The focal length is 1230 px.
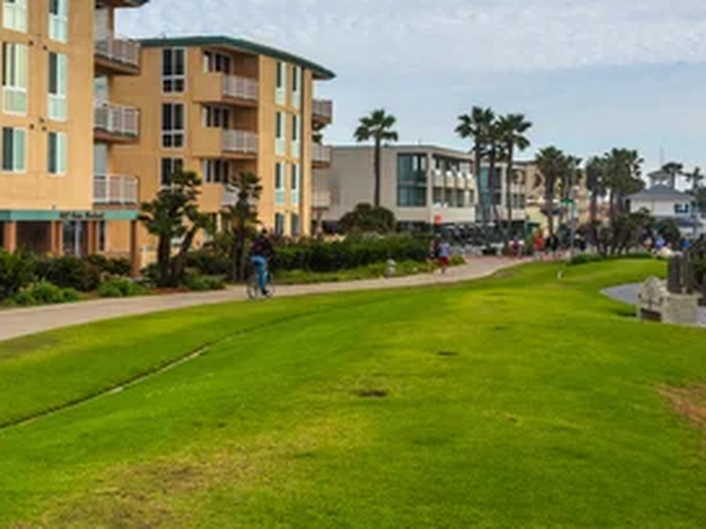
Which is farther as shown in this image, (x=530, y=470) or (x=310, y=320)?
(x=310, y=320)

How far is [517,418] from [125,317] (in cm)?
1638

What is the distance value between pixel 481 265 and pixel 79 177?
109 feet

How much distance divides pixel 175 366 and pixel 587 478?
9546 mm

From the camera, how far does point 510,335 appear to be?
60.7 feet

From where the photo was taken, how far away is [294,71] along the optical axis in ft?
231

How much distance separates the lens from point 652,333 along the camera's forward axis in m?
21.2

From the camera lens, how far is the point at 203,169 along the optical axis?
208 ft

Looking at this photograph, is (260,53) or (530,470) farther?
(260,53)

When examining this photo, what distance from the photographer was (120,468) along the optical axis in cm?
947

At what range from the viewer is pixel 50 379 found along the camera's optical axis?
1646cm

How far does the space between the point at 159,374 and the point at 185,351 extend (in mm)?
3144

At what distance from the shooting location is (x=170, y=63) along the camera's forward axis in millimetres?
62186

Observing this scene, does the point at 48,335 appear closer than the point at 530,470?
No

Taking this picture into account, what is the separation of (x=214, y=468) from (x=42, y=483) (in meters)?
1.29

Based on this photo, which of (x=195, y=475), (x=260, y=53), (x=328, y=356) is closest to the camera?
(x=195, y=475)

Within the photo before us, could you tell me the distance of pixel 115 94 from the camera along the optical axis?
62718 millimetres

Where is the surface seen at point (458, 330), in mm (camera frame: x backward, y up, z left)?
(-18962, -1012, -1598)

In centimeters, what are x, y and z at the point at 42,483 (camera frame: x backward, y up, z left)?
(-900, -162, 229)

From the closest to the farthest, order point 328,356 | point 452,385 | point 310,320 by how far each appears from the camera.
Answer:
point 452,385, point 328,356, point 310,320

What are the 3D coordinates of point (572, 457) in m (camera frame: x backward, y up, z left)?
(-10.42, -1.62, -1.83)

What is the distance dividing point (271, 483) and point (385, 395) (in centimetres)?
414

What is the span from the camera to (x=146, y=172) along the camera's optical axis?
6281 cm
